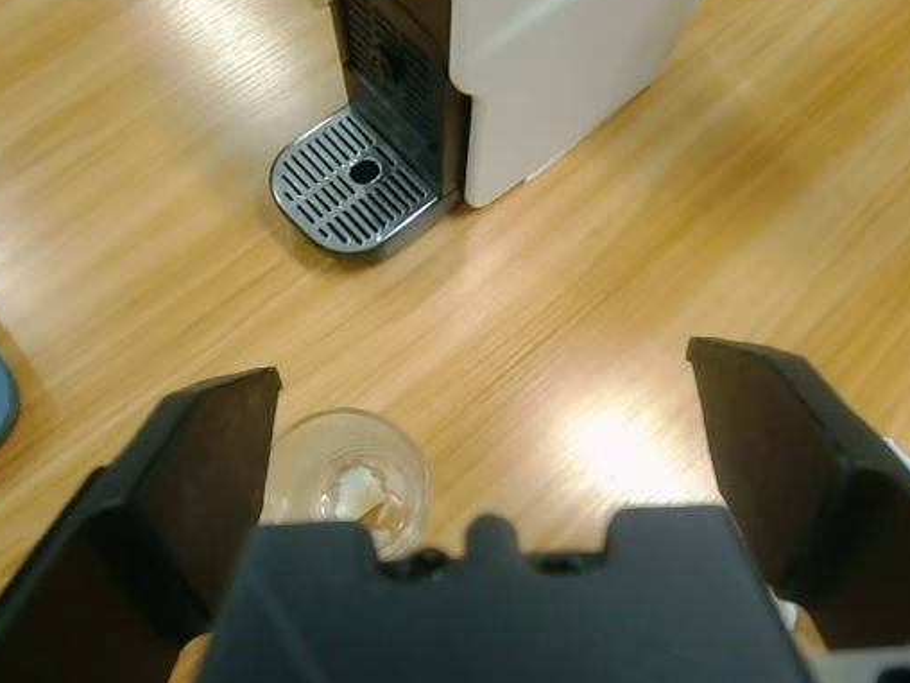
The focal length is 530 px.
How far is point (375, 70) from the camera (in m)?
0.270
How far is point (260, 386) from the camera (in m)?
0.113
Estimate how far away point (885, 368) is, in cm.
34.3
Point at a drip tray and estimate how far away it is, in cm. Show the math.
Pixel: (343, 185)
Endpoints: (294, 141), (404, 238)
Size in the image = √((404 − 294)² + (238 − 141)²) = 147 px
True size ≈ 8.7 cm
Depth = focal length × true size ÷ size in the image = 530 × 8.7 ÷ 147 = 31.4 cm
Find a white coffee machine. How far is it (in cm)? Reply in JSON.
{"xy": [489, 52], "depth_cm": 22.2}
